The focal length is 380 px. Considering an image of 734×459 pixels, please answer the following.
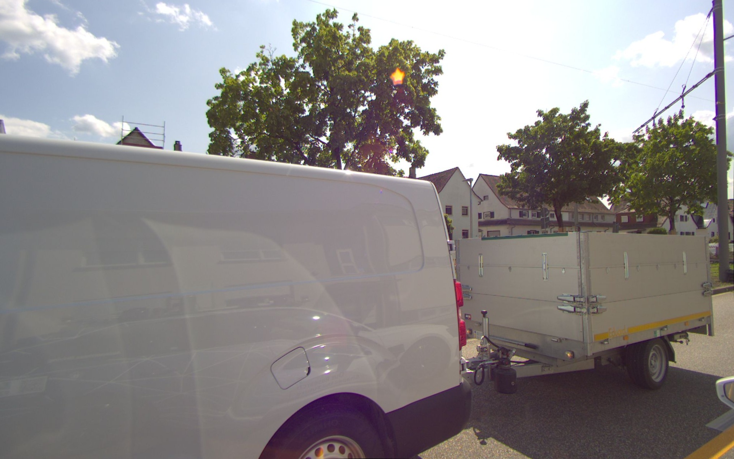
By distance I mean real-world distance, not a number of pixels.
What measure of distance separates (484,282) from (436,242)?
442 millimetres

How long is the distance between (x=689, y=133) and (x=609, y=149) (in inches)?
617

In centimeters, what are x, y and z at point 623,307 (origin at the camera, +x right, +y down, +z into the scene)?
(231, 66, 343)

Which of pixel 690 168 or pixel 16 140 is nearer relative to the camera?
pixel 16 140

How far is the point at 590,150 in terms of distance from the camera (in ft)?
73.3

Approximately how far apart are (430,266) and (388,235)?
0.32m

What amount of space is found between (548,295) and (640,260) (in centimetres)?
89

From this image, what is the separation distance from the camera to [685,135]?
99.4ft

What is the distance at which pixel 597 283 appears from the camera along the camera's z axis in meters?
3.54

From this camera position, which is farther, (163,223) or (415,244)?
(415,244)

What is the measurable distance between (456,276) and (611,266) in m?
2.01

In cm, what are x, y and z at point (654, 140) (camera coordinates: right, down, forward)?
(2483, -769, 3281)

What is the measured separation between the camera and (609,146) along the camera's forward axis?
2173 cm

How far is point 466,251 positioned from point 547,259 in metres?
2.00

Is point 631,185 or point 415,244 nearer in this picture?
point 415,244

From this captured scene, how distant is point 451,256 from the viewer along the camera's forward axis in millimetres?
2327

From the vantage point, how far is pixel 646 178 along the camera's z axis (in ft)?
99.6

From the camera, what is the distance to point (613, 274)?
3438 millimetres

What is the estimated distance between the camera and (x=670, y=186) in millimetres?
29955

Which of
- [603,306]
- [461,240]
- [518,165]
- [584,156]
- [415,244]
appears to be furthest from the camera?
[518,165]

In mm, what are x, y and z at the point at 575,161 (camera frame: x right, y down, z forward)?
(12682, -4204, 23239)

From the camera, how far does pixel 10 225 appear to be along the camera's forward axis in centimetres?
132

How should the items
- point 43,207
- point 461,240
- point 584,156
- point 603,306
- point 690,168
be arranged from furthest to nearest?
point 690,168, point 584,156, point 603,306, point 461,240, point 43,207
